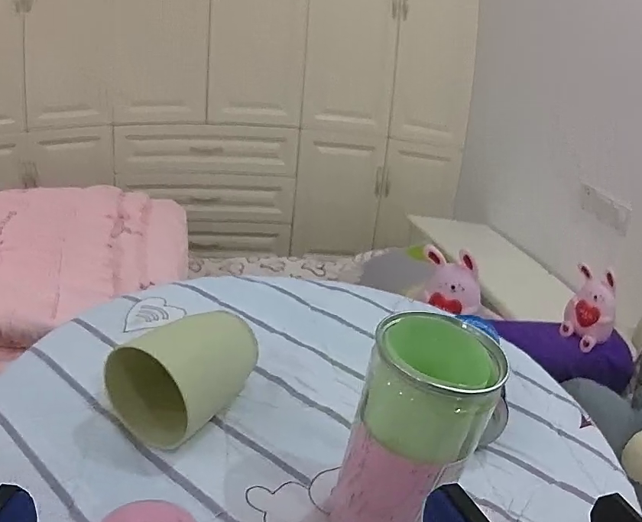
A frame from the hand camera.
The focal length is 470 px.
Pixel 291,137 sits 6.6 ft from the camera.
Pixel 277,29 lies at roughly 6.0 ft from the camera.
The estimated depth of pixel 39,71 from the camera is 5.4 ft.
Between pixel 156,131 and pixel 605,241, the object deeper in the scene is pixel 156,131.
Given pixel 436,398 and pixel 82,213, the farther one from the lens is pixel 82,213.
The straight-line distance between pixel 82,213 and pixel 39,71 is 3.1 ft.
